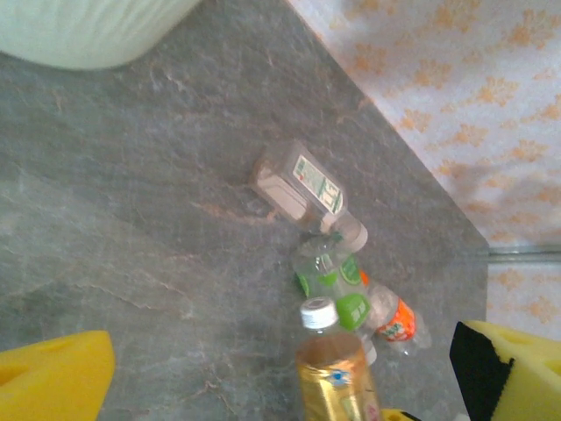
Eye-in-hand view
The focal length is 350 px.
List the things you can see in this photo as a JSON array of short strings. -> ["clear bottle with a green-and-white label", "clear bottle with a green cap", "clear bottle with an orange label", "bottle with a white cap and a gold label", "pale rounded object", "yellow gripper fingers", "grey marbled surface", "patterned wall"]
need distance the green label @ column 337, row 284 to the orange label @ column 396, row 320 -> 5.1 inches or so.
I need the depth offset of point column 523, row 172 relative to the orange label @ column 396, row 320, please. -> 6.7 inches more distance.
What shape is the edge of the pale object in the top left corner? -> Rounded, like a curve
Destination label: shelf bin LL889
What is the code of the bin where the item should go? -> LL889
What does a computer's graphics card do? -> It produces the images that are shown on the screen.
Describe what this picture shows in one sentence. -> A gripper with yellow fingers is above a grey marbled surface where several plastic bottles are grouped together near a wall with an orange floral pattern.
